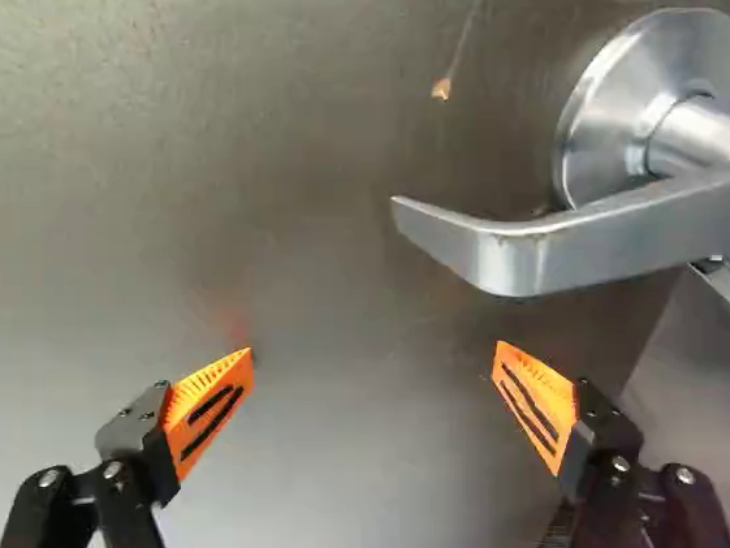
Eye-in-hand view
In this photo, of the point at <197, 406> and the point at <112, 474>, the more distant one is the point at <197, 406>.
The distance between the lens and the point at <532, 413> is 13.5 centimetres.
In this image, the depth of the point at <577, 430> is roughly 10.9 centimetres.
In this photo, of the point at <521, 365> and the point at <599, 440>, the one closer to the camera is the point at <599, 440>.
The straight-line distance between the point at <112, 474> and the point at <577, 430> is 15.7 centimetres.
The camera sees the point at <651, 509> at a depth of 9.5 centimetres.
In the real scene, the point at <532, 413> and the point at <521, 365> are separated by 2.3 centimetres, point to point.
